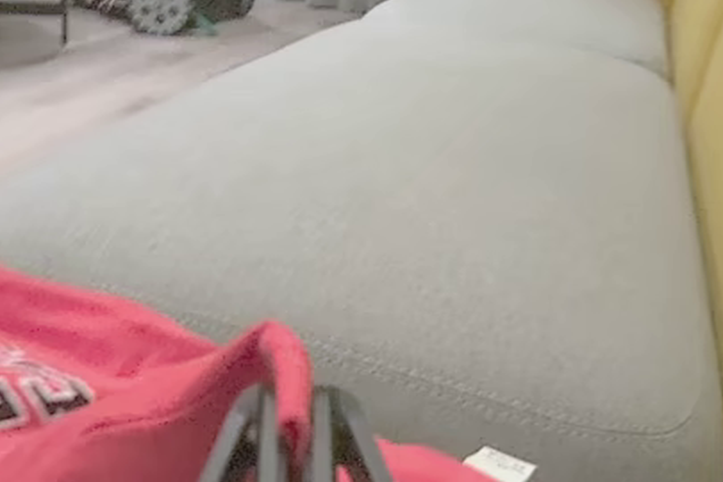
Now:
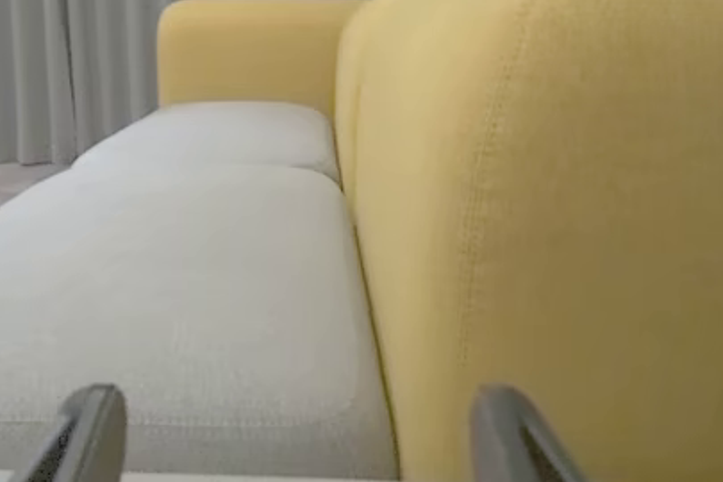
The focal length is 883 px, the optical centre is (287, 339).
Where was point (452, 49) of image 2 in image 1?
out of view
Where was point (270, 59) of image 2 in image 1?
out of view
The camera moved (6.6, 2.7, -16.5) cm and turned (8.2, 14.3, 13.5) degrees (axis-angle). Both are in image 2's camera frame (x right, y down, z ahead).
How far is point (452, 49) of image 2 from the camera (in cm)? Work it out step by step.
Same point in image 1: out of view, so can't triangulate
Depth ≈ 63.7 cm
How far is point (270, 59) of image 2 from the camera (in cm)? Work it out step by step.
Same point in image 1: out of view, so can't triangulate
Depth ≈ 279.2 cm
